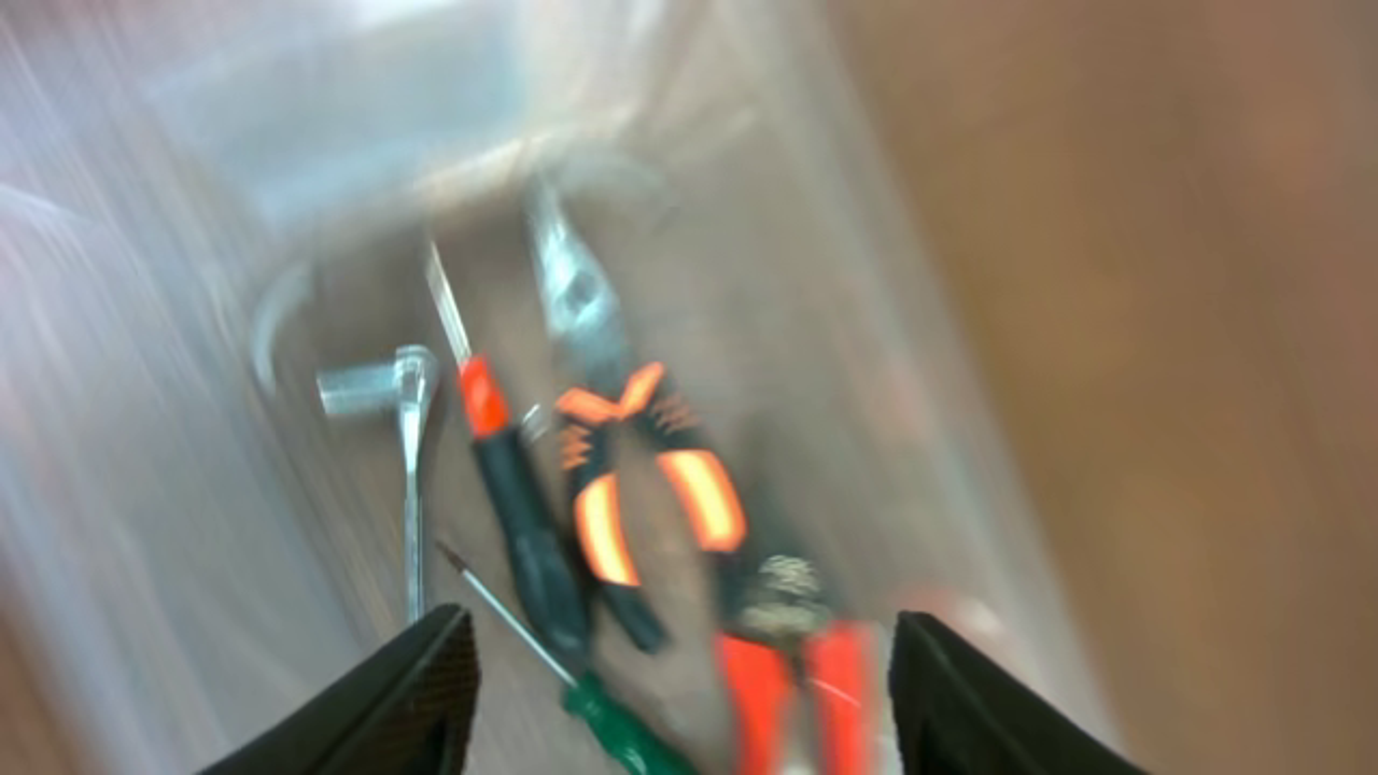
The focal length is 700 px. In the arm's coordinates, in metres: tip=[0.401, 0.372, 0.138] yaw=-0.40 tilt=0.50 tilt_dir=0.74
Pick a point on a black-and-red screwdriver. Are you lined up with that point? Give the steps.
Black-and-red screwdriver: pixel (539, 558)
Going straight down, the gripper lands at: (589, 498)
Offset right in the picture: about -0.016 m
Offset up in the picture: about -0.019 m
Picture right, in the arm's axes = (cos(yaw), sin(yaw)) = (cos(-0.40), sin(-0.40)) = (0.921, -0.389)
Picture up, in the arm's axes = (-sin(yaw), cos(yaw)) = (0.389, 0.921)
Move = offset right * picture right + offset up * picture up = -0.016 * (0.921, -0.389) + (-0.019) * (0.389, 0.921) = (-0.022, -0.011) m
Target = tip + move = (0.401, 0.372) + (-0.022, -0.011) = (0.379, 0.361) m
Length of the move = sqrt((-0.022)^2 + (-0.011)^2) = 0.025 m
Lined up (within 0.02 m)? 0.025 >= 0.02, so no
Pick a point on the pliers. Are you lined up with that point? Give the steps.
Pliers: pixel (786, 642)
Going straight down, the gripper lands at: (589, 498)
Offset right in the picture: about 0.071 m
Offset up in the picture: about -0.053 m
Picture right, in the arm's axes = (cos(yaw), sin(yaw)) = (cos(-0.40), sin(-0.40)) = (0.921, -0.389)
Picture up, in the arm's axes = (-sin(yaw), cos(yaw)) = (0.389, 0.921)
Move = offset right * picture right + offset up * picture up = 0.071 * (0.921, -0.389) + (-0.053) * (0.389, 0.921) = (0.045, -0.076) m
Target = tip + move = (0.401, 0.372) + (0.045, -0.076) = (0.446, 0.296) m
Length of the move = sqrt(0.045^2 + (-0.076)^2) = 0.088 m
Lined up (within 0.02 m)? 0.088 >= 0.02, so no
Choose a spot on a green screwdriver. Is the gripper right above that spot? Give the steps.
Green screwdriver: pixel (629, 741)
Going straight down, the gripper lands at: (589, 498)
Offset right in the picture: about 0.015 m
Offset up in the picture: about -0.082 m
Picture right, in the arm's axes = (cos(yaw), sin(yaw)) = (cos(-0.40), sin(-0.40)) = (0.921, -0.389)
Picture up, in the arm's axes = (-sin(yaw), cos(yaw)) = (0.389, 0.921)
Move = offset right * picture right + offset up * picture up = 0.015 * (0.921, -0.389) + (-0.082) * (0.389, 0.921) = (-0.018, -0.081) m
Target = tip + move = (0.401, 0.372) + (-0.018, -0.081) = (0.383, 0.291) m
Length of the move = sqrt((-0.018)^2 + (-0.081)^2) = 0.083 m
Lined up (within 0.02 m)? 0.083 >= 0.02, so no
